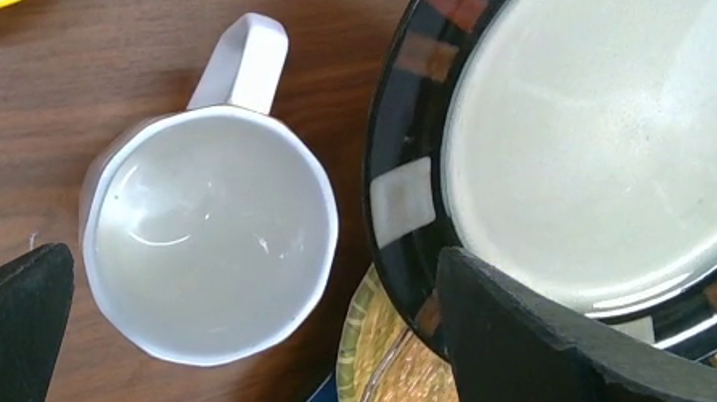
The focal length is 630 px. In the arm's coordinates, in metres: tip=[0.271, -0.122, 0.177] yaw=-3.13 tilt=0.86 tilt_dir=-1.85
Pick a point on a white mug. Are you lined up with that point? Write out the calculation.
White mug: at (258, 222)
Spot straight below the gripper: (159, 199)
Offset right in the picture ≈ 0.027 m
Offset up in the picture ≈ -0.003 m
Picture right, in the arm's axes = (cos(yaw), sin(yaw)) = (cos(-3.13), sin(-3.13)) = (-1.000, -0.012)
Picture up, in the arm's axes = (-sin(yaw), cos(yaw)) = (0.012, -1.000)
Move = offset right × picture right + offset up × picture up = 0.027 × (-1.000, -0.012) + (-0.003) × (0.012, -1.000) = (-0.027, 0.003) m
Goal = tip + move = (0.271, -0.122) + (-0.027, 0.003) = (0.244, -0.119) m
Distance to move = √((-0.027)² + 0.003²) = 0.027 m
Lined up (within 0.02 m)? 0.027 ≥ 0.02, so no
